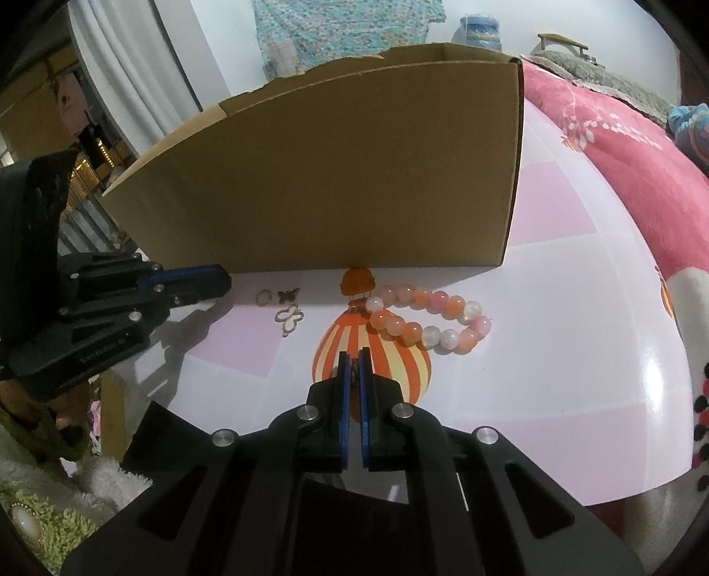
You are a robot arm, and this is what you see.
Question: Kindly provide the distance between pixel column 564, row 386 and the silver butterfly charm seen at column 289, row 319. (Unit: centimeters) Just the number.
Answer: 15.2

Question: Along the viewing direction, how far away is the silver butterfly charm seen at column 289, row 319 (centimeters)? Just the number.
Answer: 15.9

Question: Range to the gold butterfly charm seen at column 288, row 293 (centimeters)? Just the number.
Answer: 17.2

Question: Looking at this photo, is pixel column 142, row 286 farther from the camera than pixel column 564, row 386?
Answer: yes

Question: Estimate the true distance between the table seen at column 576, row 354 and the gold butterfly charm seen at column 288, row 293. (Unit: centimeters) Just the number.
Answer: 16.9

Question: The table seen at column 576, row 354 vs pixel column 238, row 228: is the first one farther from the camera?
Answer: no

